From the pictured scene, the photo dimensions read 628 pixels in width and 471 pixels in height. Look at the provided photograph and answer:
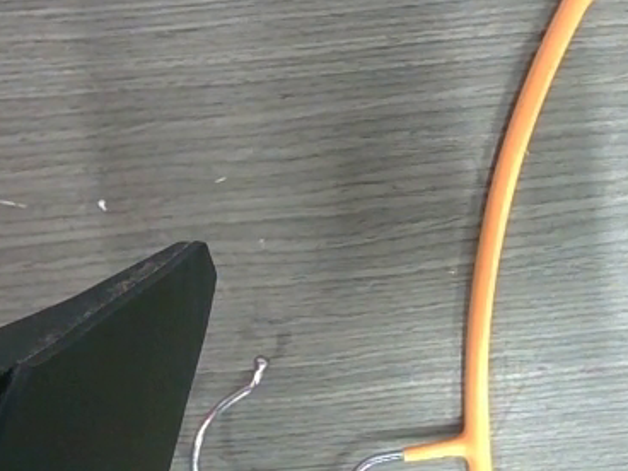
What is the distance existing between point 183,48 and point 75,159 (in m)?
0.046

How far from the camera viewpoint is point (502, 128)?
0.215 m

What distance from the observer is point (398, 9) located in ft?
0.702

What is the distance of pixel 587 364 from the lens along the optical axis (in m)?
0.221

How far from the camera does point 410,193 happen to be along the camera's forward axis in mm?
221

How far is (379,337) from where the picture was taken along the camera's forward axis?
0.228 metres

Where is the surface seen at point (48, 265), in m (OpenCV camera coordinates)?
(-0.079, 0.008, 0.238)

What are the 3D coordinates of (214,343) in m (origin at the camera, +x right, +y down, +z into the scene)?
(-0.029, 0.033, 0.235)

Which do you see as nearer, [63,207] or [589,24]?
[589,24]

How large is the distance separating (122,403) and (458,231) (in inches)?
5.09

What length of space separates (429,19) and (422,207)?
56 millimetres

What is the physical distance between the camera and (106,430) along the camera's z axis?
0.363ft

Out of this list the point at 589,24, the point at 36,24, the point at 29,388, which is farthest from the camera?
the point at 36,24

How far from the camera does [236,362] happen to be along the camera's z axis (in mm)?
235

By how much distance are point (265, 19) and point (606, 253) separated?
12.5 centimetres

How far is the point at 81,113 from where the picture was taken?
0.231 metres

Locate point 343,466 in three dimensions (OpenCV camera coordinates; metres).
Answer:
(0.010, 0.071, 0.236)

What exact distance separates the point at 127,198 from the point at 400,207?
8.2cm

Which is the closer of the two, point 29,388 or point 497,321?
point 29,388

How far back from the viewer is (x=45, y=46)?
0.229 meters

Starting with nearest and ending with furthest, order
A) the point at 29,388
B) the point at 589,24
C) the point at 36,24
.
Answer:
the point at 29,388
the point at 589,24
the point at 36,24
